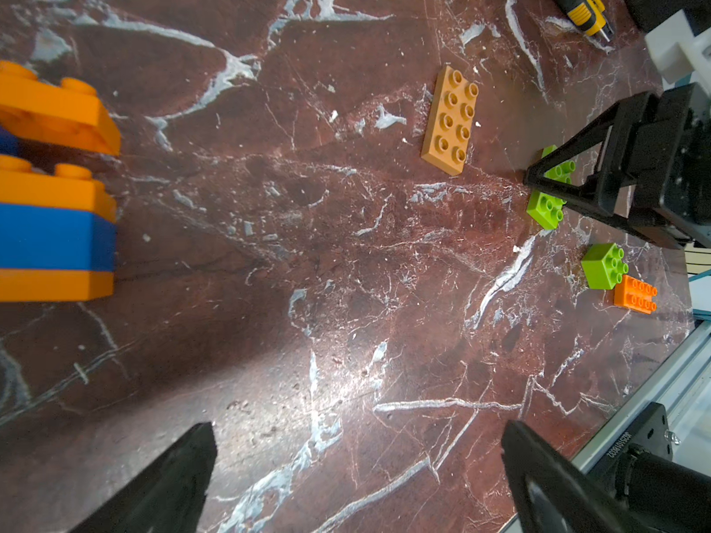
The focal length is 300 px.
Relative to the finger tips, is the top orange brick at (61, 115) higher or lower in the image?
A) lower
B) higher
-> B
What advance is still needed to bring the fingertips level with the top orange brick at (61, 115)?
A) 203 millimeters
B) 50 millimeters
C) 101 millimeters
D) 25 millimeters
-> B
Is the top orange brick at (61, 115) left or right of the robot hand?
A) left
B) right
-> A
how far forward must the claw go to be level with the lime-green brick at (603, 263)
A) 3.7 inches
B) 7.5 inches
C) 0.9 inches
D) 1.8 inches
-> B
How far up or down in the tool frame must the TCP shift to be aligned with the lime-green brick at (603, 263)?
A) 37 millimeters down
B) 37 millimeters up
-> A
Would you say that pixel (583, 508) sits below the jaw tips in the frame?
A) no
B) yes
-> B
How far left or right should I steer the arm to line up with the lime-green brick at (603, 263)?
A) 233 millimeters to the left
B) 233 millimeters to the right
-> B
